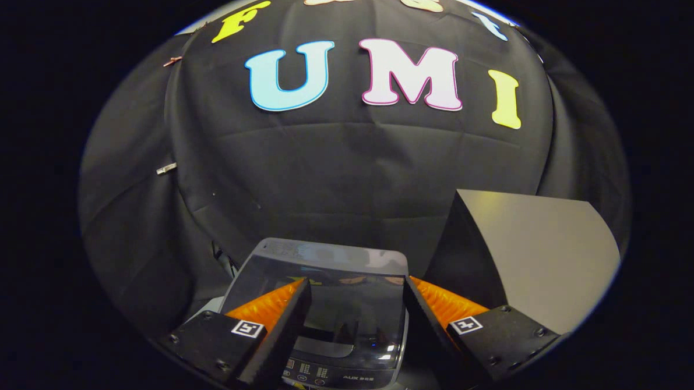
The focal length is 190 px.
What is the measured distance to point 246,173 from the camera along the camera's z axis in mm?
691

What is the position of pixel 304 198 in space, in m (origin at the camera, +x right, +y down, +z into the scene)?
(-0.166, 0.013, 0.733)

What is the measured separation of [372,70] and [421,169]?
1.435ft

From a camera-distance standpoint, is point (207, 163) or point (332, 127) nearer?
point (332, 127)

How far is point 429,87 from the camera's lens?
1.649 feet

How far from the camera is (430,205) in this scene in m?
0.712

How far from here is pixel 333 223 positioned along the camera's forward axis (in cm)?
78.3

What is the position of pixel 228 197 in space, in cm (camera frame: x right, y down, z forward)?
(-54.3, 0.2, 75.1)

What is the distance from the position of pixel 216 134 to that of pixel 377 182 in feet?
2.279

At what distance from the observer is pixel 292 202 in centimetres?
74.8

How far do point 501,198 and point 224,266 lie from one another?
137.4cm

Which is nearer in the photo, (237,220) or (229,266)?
(237,220)

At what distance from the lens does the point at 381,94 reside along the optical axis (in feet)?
1.754

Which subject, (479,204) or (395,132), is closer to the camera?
(479,204)

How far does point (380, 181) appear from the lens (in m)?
0.681

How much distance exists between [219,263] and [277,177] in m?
0.826

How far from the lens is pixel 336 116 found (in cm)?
58.1
